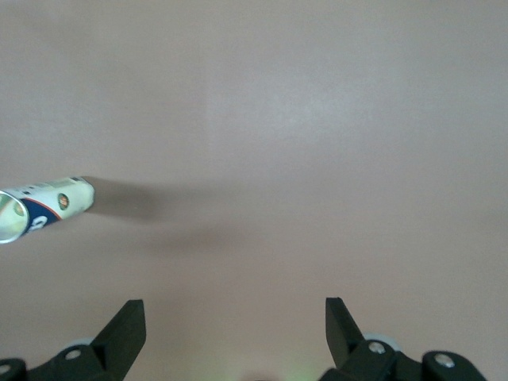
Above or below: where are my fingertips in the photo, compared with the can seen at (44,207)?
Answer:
below
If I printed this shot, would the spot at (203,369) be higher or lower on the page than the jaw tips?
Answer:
lower
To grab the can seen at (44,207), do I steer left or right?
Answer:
left
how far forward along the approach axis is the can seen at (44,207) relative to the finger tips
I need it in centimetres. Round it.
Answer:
30
